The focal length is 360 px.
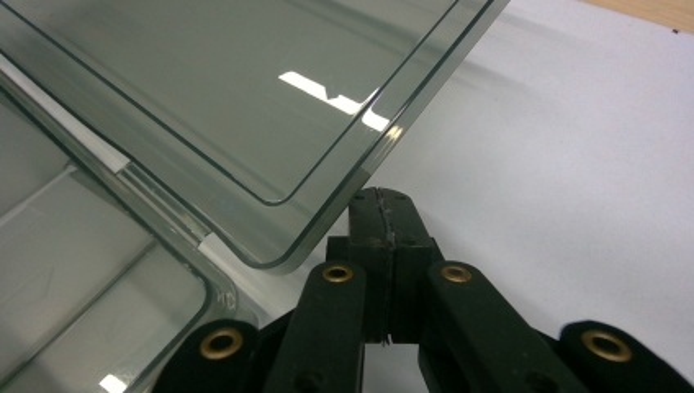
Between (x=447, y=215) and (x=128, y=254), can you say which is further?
(x=447, y=215)

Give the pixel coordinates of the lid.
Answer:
(246,99)

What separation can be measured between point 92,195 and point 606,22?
215 mm

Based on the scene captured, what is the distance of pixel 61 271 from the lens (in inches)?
3.77

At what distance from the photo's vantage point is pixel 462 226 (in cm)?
11.6

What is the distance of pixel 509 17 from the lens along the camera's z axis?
6.40 inches

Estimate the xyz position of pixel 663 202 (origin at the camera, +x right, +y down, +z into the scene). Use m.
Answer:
(0.105, 0.002, 0.116)

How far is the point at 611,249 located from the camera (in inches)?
4.34

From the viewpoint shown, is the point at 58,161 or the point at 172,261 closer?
the point at 172,261

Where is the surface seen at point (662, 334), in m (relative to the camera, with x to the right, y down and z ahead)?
(0.088, 0.039, 0.098)

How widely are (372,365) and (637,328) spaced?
75 millimetres

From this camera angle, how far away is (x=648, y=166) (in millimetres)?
123

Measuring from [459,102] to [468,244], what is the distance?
6.0 centimetres

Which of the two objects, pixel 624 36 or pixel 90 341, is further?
pixel 624 36

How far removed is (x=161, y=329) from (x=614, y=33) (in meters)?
0.203

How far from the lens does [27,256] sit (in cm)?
9.8

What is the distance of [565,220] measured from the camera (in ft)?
0.379

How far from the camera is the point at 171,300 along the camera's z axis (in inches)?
3.57
